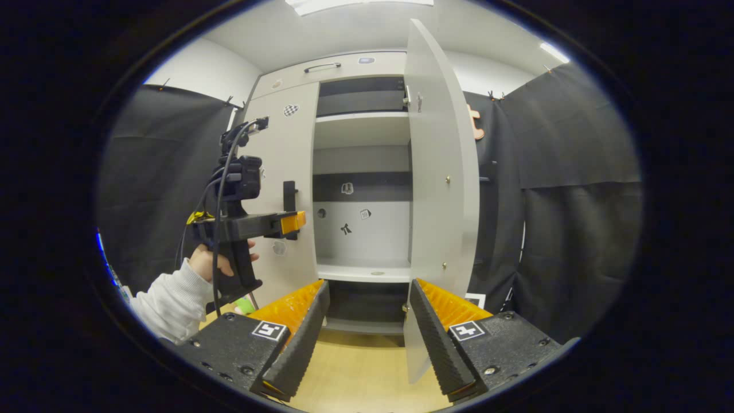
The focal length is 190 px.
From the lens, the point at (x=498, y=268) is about 86.2 centimeters away.
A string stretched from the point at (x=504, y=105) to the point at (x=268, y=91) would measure 133.9 centimeters.
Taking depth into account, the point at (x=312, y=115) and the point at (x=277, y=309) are 45.6 centimeters apart.
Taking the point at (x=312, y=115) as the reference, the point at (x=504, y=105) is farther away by 38.3 centimeters.
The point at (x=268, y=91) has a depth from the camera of 39.2 centimeters.
